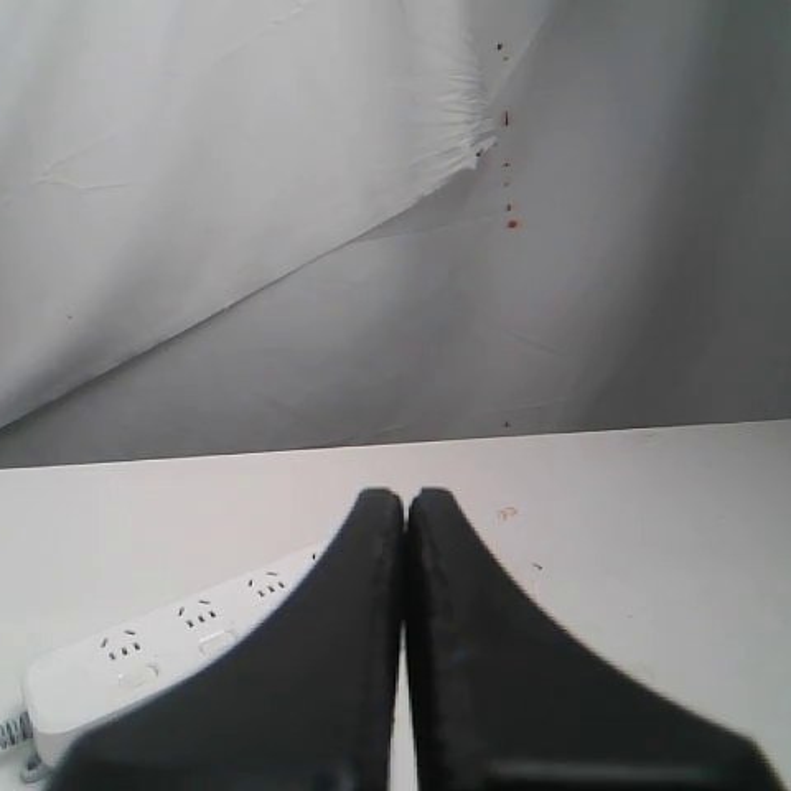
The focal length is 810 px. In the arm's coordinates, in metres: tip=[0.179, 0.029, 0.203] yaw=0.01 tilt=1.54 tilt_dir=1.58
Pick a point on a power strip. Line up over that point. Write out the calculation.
Power strip: pixel (163, 651)
Going straight down, the gripper lands: below the image
Offset right in the image ~ -0.137 m
Offset up in the image ~ 0.238 m
Image right, in the arm's axes = (cos(yaw), sin(yaw)) = (cos(0.01), sin(0.01)) = (1.000, 0.010)
Image up, in the arm's axes = (-sin(yaw), cos(yaw)) = (-0.010, 1.000)
Move = offset right * image right + offset up * image up = -0.137 * (1.000, 0.010) + 0.238 * (-0.010, 1.000) = (-0.139, 0.237) m
New position = tip + move = (0.179, 0.029) + (-0.139, 0.237) = (0.040, 0.266) m
Distance to move = sqrt((-0.139)**2 + 0.237**2) = 0.275 m
Lined up already (within 0.02 m)? 0.275 >= 0.02, so no
